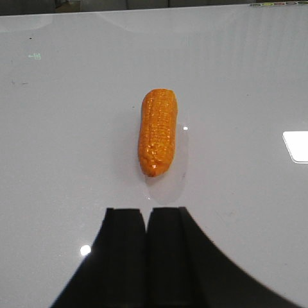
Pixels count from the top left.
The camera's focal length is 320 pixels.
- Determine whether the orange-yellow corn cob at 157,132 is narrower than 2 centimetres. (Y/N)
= N
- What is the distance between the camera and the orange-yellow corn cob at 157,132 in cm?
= 32.7
